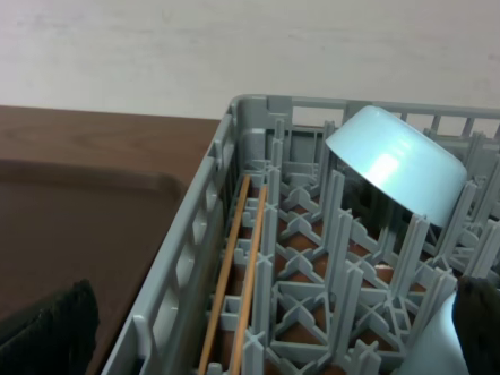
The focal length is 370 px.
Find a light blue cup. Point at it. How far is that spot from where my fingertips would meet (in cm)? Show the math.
Where the fingertips would meet: at (266, 309), depth: about 9.5 cm
Light blue cup: at (417, 172), depth: about 25.7 cm
Ahead = object depth - fingertip depth = 25.7 - 9.5 = 16.2 cm
Right of the fingertips: about 10.6 cm
Down from the fingertips: about -3.6 cm
Total distance = sqrt(ahead^2 + right^2 + down^2) = sqrt(16.2^2 + 10.6^2 + (-3.6)^2) = 19.7 cm
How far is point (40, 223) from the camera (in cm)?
37.2
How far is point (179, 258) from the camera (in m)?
0.221
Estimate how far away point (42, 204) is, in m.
0.401
